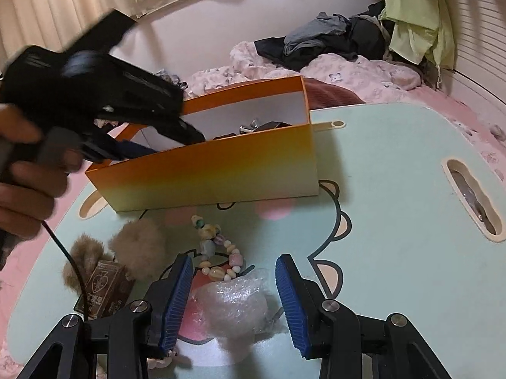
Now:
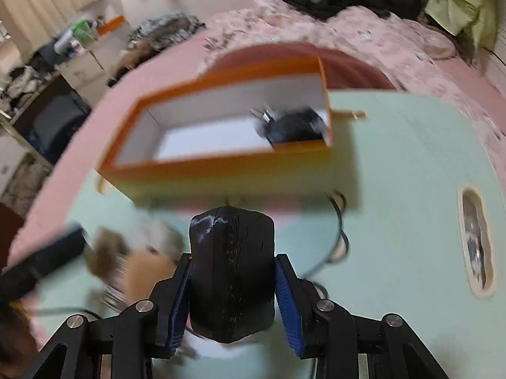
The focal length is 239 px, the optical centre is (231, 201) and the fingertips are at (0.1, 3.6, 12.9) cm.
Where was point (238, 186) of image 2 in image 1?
[227, 186]
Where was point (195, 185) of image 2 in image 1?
[184, 183]
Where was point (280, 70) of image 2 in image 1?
[263, 89]
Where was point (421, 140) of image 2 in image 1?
[398, 133]
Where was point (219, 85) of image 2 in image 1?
[206, 109]
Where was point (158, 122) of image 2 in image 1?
[148, 141]
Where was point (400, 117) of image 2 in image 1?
[375, 120]
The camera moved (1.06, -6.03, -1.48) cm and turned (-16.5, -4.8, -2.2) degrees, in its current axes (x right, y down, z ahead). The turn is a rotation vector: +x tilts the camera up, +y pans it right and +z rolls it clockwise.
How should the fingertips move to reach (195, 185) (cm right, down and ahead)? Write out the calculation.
Same point in image 1: (184, 183)
Lens distortion: small
Without the rotation = (184, 183) rotated by (16.5, 4.8, 2.2) degrees = (204, 109)
Disparity in y = 109 − 185 = -76 px
Pixels from centre = 109 − 201 = -92 px
Depth = (focal length × move down − pixels from centre × move ahead) ÷ disparity = (239 × (-6.03) − (-92) × (-1.48)) ÷ (-76) = (-1441.17 − 136.16) ÷ (-76) = -1577.33 ÷ (-76) = 20.8 cm
Right of the camera = (x − centre x) × depth ÷ focal length = (195 − 231) × 20.8 ÷ 239 = -3.1 cm
Down from the camera = (y − centre y) × depth ÷ focal length = (185 − 201) × 20.8 ÷ 239 = -1.4 cm
Offset = (right, down, depth) − fingertips = (-3.1, -1.4, 20.8) − (0.1, 3.6, 12.9) = (-3.2, -5.0, 7.9) cm
If I closed now, would that point be between the fingertips? no
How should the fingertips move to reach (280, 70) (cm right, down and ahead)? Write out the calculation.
Same point in image 1: (263, 89)
Lens distortion: significant, but it mostly cancels in the depth
Without the rotation = (263, 89) rotated by (16.5, 4.8, 2.2) degrees = (300, -12)
Disparity in y = -12 − 70 = -82 px
Pixels from centre = -12 − 201 = -213 px
Depth = (focal length × move down − pixels from centre × move ahead) ÷ disparity = (239 × (-6.03) − (-213) × (-1.48)) ÷ (-82) = (-1441.17 − 315.24) ÷ (-82) = -1756.41 ÷ (-82) = 21.4 cm
Right of the camera ≈ 5.0 cm
Down from the camera ≈ -13.4 cm
Offset = (right, down, depth) − fingertips = (5.0, -13.4, 21.4) − (0.1, 3.6, 12.9) = (4.9, -17.0, 8.5) cm
If I closed now, would that point be between the fingertips? no
